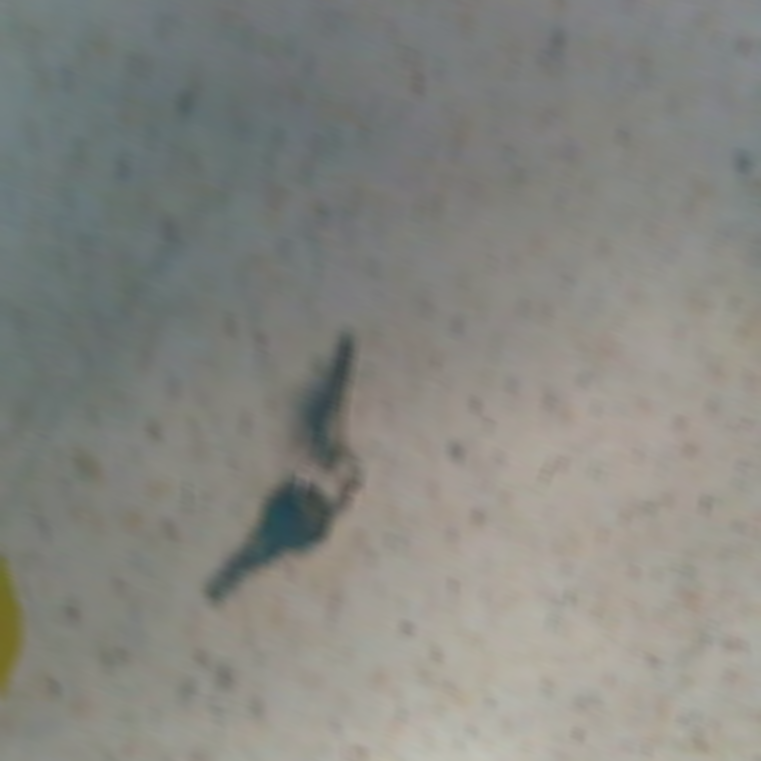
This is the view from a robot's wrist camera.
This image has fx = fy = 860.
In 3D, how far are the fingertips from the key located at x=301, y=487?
~9.5 cm
